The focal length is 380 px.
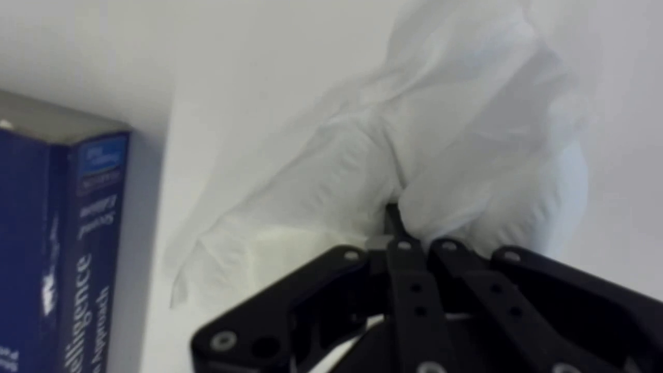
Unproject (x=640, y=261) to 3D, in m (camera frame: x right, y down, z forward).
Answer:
(0.140, 0.034, 0.174)

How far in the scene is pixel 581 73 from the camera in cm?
15.3

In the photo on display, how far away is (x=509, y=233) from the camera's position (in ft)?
0.475

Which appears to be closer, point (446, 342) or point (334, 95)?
point (446, 342)

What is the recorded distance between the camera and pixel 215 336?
86mm

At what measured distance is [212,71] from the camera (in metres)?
0.163

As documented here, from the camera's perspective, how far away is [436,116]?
5.91 inches

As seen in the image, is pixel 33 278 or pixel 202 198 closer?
pixel 33 278

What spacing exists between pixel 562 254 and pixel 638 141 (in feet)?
0.188

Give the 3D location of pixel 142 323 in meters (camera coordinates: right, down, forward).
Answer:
(-0.102, 0.072, 0.201)

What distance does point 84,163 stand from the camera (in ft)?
0.464

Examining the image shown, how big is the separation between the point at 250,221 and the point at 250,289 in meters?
0.032

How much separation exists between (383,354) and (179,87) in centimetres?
13.9

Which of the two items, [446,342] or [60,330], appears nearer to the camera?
[446,342]

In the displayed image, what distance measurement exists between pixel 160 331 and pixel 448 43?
0.651 feet

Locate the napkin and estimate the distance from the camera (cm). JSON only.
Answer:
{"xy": [466, 129], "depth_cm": 14.8}

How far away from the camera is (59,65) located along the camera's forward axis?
0.167 meters

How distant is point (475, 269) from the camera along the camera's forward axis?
0.108 m
